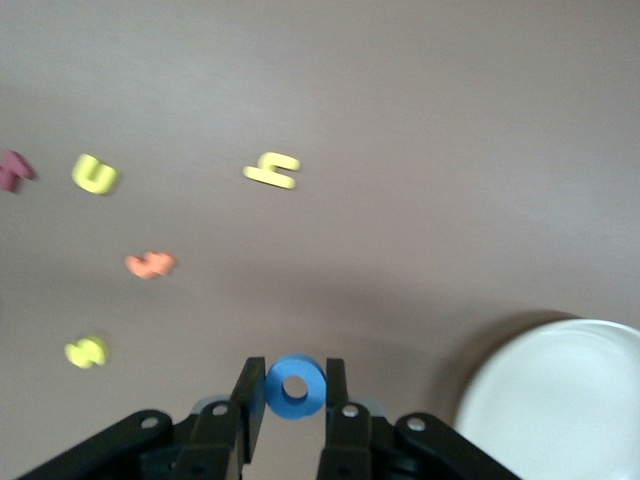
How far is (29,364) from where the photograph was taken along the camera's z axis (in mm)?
308

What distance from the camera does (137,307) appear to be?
1.008 feet

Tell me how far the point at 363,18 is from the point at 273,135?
11.1 centimetres

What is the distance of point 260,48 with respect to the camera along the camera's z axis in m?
0.288

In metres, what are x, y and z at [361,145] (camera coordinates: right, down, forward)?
(0.030, -0.075, 0.301)

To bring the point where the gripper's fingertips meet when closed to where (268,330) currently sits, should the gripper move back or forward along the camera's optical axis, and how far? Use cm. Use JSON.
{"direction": "forward", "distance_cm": 15.2}

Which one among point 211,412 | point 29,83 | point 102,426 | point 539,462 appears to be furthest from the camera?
point 539,462

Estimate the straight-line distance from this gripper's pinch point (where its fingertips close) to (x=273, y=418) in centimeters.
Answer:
18.8

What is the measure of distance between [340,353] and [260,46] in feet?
0.818

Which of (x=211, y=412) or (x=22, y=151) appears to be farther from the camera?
(x=22, y=151)

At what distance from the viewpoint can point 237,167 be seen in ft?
0.978

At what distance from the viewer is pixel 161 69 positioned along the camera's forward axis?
286 millimetres

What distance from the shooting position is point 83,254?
11.79 inches

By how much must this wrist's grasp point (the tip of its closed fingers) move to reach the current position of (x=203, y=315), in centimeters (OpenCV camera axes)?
(-8.5, 0.0, 14.8)

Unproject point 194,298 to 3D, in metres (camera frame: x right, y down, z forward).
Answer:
(-0.102, 0.046, 0.309)

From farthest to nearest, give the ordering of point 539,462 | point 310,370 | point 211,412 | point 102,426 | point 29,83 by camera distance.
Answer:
1. point 539,462
2. point 102,426
3. point 29,83
4. point 310,370
5. point 211,412

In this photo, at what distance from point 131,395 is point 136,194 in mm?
165

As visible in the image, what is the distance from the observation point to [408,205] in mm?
309

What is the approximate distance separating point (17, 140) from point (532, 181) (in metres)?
0.400

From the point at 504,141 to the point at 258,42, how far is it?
0.676 ft

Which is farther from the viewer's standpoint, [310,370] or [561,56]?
[561,56]

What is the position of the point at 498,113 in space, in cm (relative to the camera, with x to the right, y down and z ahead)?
(13.9, -10.1, 30.4)

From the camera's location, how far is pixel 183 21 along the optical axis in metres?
0.282

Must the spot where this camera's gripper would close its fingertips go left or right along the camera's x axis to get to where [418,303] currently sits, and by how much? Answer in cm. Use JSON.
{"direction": "right", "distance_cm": 9.0}

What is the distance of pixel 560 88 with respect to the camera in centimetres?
30.4

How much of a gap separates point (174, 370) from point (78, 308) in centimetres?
9.0
